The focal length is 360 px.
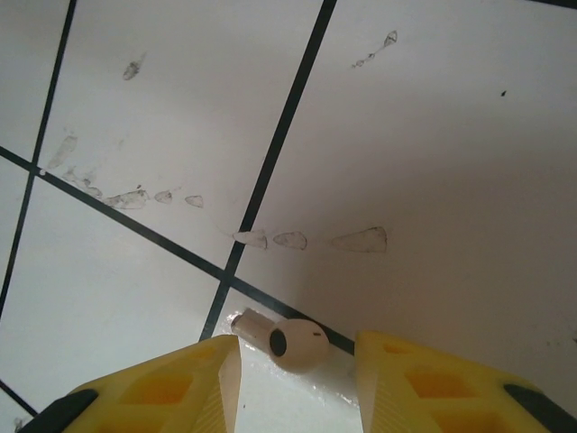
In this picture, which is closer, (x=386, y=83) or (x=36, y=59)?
(x=386, y=83)

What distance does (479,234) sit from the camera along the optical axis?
0.09m

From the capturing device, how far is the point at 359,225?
0.10 metres

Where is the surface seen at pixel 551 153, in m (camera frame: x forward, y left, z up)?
(0.082, -0.062, 0.016)

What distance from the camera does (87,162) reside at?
0.443ft

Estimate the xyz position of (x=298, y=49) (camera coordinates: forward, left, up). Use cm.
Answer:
(10.3, -0.3, 5.0)

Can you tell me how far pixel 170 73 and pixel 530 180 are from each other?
111 millimetres

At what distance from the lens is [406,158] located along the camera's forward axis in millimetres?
94

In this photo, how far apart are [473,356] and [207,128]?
0.10 metres

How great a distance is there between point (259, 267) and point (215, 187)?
0.097ft

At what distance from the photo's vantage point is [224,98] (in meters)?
0.11

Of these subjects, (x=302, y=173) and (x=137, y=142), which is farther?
(x=137, y=142)

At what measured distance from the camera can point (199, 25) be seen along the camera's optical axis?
0.11m

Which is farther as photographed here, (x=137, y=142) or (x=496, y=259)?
(x=137, y=142)

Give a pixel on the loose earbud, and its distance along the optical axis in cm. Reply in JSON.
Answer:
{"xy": [297, 343], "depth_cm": 9.4}

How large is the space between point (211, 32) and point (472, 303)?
0.362 ft

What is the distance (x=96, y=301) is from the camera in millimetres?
138

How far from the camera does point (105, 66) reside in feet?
0.42
